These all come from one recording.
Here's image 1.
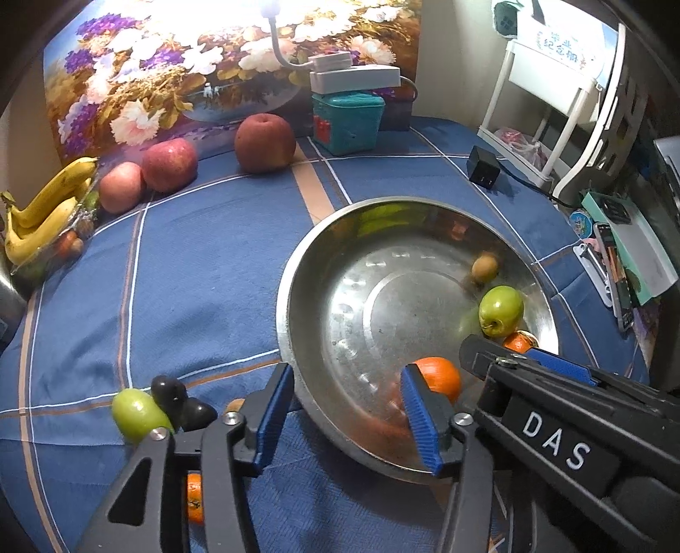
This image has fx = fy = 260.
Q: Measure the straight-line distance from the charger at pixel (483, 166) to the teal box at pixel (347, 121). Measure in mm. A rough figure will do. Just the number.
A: 196
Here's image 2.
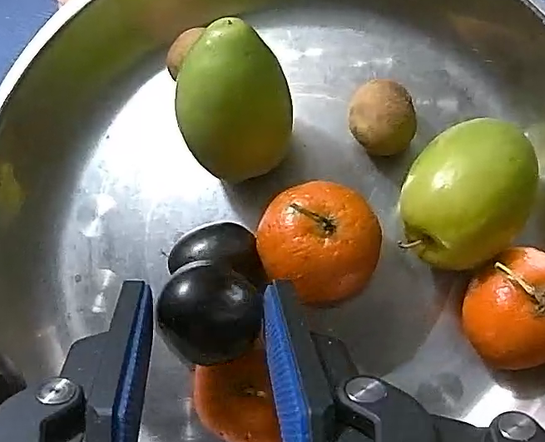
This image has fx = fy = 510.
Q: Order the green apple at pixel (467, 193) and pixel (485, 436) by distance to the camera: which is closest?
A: pixel (485, 436)
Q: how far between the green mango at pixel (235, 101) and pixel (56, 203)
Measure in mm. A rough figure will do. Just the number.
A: 88
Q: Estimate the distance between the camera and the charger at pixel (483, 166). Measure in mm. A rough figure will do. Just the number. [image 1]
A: 295
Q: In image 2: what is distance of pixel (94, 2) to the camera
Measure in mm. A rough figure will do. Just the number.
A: 174
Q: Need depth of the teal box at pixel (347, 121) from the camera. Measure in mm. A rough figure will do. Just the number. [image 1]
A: 273
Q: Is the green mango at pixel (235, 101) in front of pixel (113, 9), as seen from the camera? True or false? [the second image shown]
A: True.
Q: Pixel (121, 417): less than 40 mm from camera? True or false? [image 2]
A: False.
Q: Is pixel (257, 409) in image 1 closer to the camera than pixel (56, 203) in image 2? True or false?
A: True.
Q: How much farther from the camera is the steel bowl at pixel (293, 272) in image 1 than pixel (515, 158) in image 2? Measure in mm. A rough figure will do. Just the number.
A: 41
